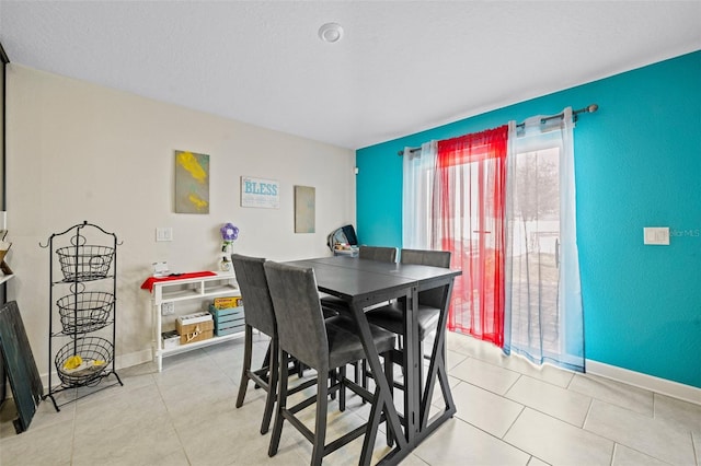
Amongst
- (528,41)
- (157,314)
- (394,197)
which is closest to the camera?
(528,41)

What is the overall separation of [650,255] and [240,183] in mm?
3683

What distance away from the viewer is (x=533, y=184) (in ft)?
8.80

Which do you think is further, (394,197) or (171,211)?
(394,197)

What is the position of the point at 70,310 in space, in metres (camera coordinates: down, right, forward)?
(0.60, -2.17, 2.31)

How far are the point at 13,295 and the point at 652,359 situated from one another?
4681mm

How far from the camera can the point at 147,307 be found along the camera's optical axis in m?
2.71

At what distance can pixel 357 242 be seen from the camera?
14.8ft

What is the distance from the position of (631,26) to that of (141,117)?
3675mm

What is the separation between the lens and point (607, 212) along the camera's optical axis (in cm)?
237

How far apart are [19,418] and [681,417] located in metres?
4.02

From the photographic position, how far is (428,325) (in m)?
1.79

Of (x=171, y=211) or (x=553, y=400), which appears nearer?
(x=553, y=400)

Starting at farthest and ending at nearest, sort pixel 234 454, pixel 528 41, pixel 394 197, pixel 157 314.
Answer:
pixel 394 197
pixel 157 314
pixel 528 41
pixel 234 454

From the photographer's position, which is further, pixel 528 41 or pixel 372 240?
pixel 372 240

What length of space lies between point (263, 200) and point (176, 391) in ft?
6.70

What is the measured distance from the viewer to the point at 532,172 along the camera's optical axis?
8.84 ft

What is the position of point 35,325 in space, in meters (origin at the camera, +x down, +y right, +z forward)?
(0.69, -2.36, 2.24)

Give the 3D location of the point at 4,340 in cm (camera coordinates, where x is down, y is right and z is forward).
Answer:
(64, -206, 178)

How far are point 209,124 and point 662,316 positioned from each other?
4.20 metres

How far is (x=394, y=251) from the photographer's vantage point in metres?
2.63

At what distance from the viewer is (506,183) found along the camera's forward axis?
282cm

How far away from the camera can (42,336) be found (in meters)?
2.26
